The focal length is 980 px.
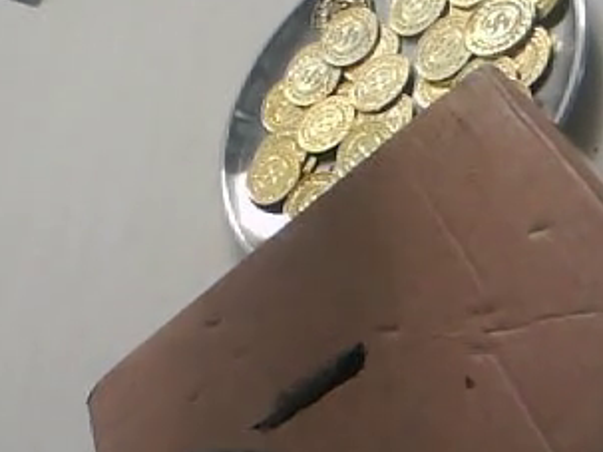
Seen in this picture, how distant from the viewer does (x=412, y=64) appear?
0.48m

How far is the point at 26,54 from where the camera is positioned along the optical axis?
2.421ft

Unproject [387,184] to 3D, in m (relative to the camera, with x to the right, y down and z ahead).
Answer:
(0.028, -0.013, 0.321)

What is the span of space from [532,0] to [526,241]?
198 mm

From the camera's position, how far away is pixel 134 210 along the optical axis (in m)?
0.58

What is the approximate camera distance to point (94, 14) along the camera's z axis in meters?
0.70

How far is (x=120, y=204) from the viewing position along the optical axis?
58.6cm

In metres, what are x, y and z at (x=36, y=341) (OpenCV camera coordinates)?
(-0.159, 0.069, 0.579)

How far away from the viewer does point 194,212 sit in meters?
0.54

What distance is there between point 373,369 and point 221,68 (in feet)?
1.07

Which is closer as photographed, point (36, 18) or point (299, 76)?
point (299, 76)

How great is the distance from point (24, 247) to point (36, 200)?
3.5 cm

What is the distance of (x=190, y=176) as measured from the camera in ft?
1.83

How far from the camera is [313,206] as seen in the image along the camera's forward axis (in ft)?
1.10

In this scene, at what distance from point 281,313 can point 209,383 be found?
0.116ft

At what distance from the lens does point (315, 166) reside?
0.49 m

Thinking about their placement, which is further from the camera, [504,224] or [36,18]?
[36,18]

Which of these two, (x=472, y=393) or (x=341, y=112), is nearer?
(x=472, y=393)

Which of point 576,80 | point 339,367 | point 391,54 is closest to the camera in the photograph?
point 339,367

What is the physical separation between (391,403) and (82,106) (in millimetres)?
434

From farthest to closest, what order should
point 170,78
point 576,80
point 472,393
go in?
point 170,78
point 576,80
point 472,393

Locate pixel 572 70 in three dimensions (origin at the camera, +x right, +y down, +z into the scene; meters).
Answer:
(0.110, -0.063, 0.414)

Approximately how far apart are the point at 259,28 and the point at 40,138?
0.631ft
